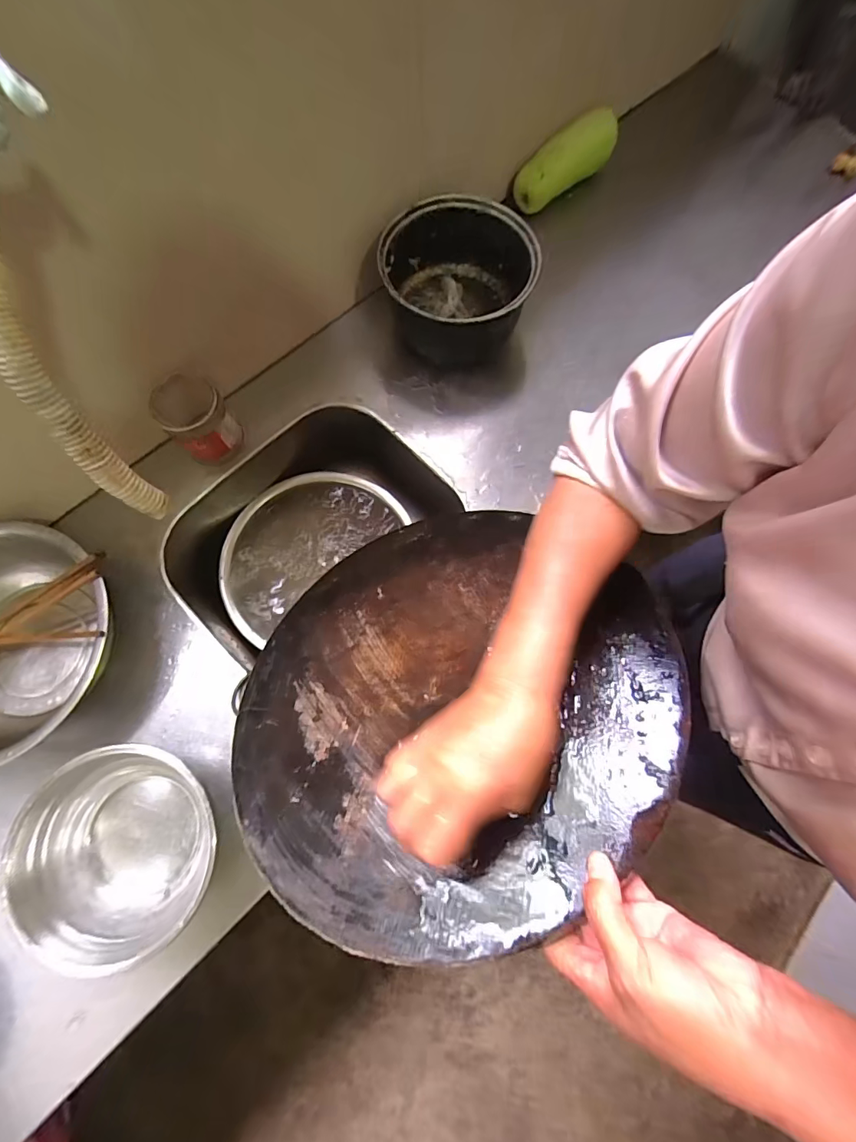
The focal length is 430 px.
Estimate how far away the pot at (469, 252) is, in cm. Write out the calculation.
Endpoints: (376, 261), (542, 261)
Physical span ≈ 23.3 cm
Span in pixels = 542 - 376 = 166 px
Depth = focal length · physical span / span in pixels = 430 · 23.3 / 166 = 60.4 cm
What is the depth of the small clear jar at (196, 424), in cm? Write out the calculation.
Endpoints: (163, 381), (234, 453)
Physical span ≈ 13.0 cm
Span in pixels = √((234 - 163)² + (453 - 381)²) = 101 px
Depth = focal length · physical span / span in pixels = 430 · 13.0 / 101 = 55.3 cm
